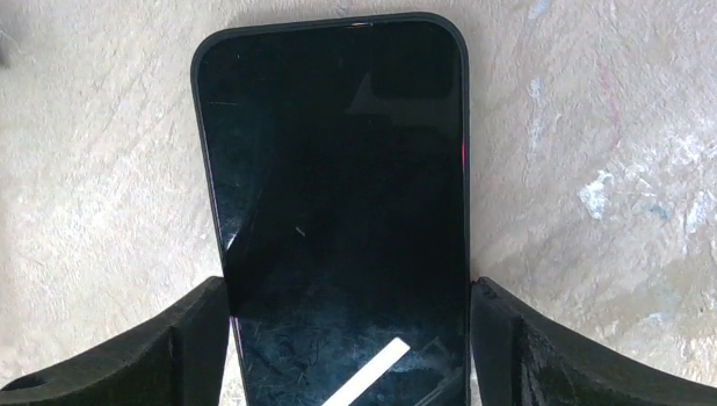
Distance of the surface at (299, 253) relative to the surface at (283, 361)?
It's about 3.7 cm.
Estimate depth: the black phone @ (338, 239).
Somewhere near 14.3 cm.
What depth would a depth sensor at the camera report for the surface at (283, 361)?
The surface at (283, 361) sits about 15.6 cm away.
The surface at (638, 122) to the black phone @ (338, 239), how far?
That's roughly 8.5 cm.
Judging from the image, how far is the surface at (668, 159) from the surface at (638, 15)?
It comes to 3.8 cm.
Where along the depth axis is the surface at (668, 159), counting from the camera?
Its depth is about 13.4 cm.
